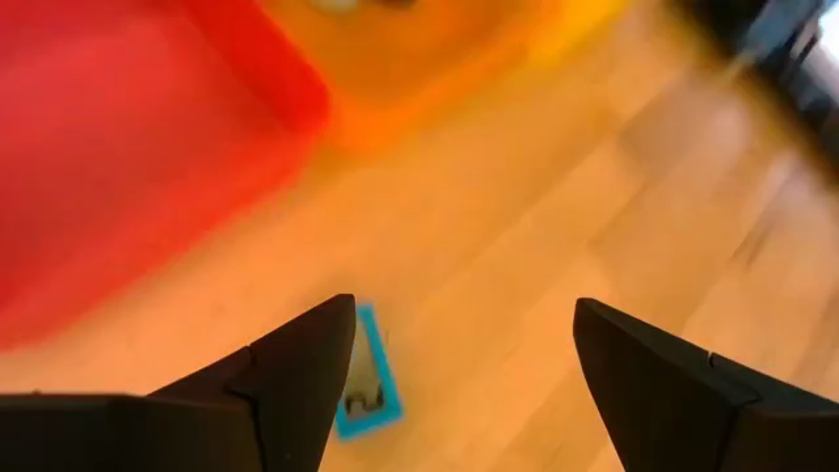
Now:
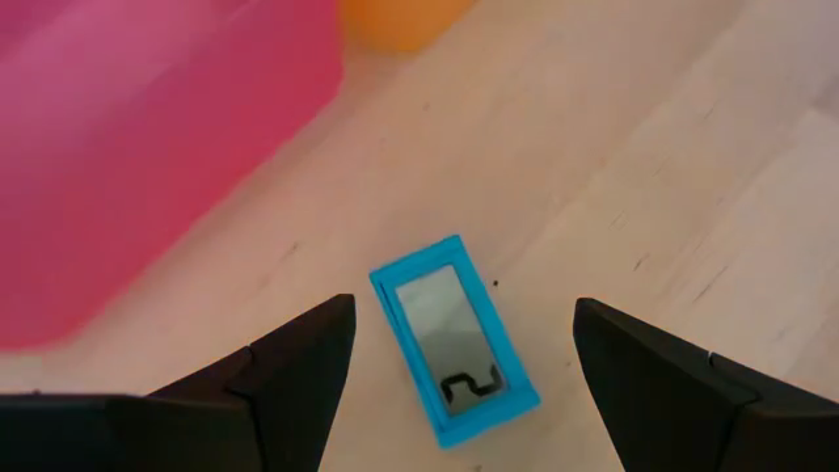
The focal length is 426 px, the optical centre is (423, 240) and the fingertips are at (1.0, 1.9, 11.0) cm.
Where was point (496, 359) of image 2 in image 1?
[382, 387]
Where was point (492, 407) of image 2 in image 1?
[373, 418]
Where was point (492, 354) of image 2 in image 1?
[380, 383]
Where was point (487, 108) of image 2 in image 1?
[401, 210]
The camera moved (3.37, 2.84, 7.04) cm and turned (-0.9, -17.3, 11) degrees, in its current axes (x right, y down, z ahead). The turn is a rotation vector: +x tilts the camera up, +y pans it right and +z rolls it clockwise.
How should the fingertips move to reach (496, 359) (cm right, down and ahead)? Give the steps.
Same point in image 1: (382, 387)
Lens distortion: small
With the camera's turn undone = (382, 387) rotated by (0.9, 17.3, -11) degrees = (540, 376)
Disparity in x = 540 - 496 = 44 px
Pixels from centre = 540 - 423 = 117 px
Depth = (focal length · move right - pixels from centre · move ahead) / disparity = (426 · 3.37 - 117 · 7.04) / 44 = (1435.62 - 823.68) / 44 = 611.94 / 44 = 13.9 cm
Right of the camera = (x - centre x) · depth / focal length = (496 - 423) · 13.9 / 426 = 2.4 cm
Down from the camera = (y - centre y) · depth / focal length = (359 - 240) · 13.9 / 426 = 3.9 cm
From the fingertips = (right, down, depth) - fingertips = (2.4, 3.9, 13.9) - (1.0, 1.9, 11.0) = (1.4, 2.0, 2.9) cm
Is that point where the fingertips would close? no
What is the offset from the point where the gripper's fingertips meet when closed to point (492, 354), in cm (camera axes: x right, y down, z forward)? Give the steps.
Same point in image 1: (380, 383)
Lens distortion: small
With the camera's turn undone = (380, 383) rotated by (0.9, 17.3, -11) degrees = (537, 372)
Disparity in x = 537 - 492 = 45 px
Pixels from centre = 537 - 423 = 114 px
Depth = (focal length · move right - pixels from centre · move ahead) / disparity = (426 · 3.37 - 114 · 7.04) / 45 = (1435.62 - 802.56) / 45 = 633.06 / 45 = 14.1 cm
Right of the camera = (x - centre x) · depth / focal length = (492 - 423) · 14.1 / 426 = 2.3 cm
Down from the camera = (y - centre y) · depth / focal length = (354 - 240) · 14.1 / 426 = 3.8 cm
From the fingertips = (right, down, depth) - fingertips = (2.3, 3.8, 14.1) - (1.0, 1.9, 11.0) = (1.3, 1.9, 3.1) cm
Is that point where the fingertips would close? no
